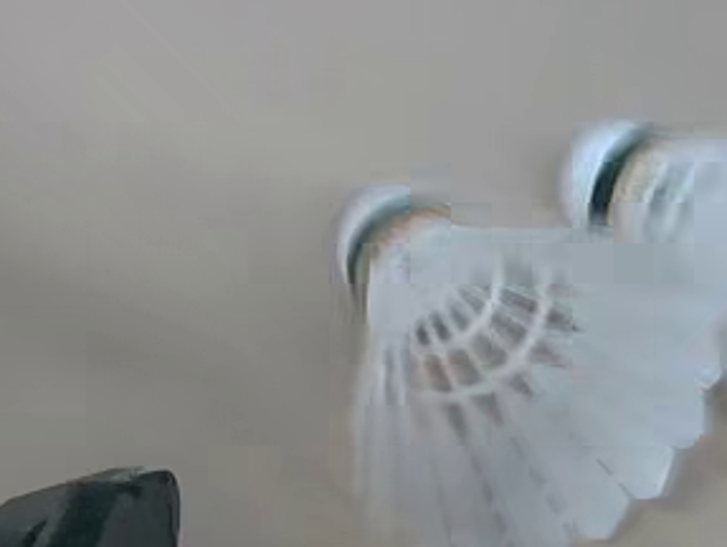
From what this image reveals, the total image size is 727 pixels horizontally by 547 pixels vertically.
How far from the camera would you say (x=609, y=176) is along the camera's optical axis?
0.669ft

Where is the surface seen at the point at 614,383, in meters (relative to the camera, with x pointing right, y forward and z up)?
(0.043, 0.168, -0.019)

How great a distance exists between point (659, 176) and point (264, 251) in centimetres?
7.8

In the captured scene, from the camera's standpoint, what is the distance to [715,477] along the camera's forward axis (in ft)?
0.517

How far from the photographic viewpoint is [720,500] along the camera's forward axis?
0.506ft

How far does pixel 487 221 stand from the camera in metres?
0.206

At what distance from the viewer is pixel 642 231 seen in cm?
18.9

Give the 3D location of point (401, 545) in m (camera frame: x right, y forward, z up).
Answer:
(0.006, 0.147, -0.041)

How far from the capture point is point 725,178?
0.625 feet

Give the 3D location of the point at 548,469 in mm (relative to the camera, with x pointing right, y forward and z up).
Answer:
(30, 158, -32)

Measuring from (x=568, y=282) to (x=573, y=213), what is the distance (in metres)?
0.032

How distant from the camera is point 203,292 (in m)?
0.188

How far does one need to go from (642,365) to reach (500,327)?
0.084ft

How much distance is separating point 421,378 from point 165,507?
0.081 meters

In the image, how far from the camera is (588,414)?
165 mm

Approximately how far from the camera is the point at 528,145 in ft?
0.739
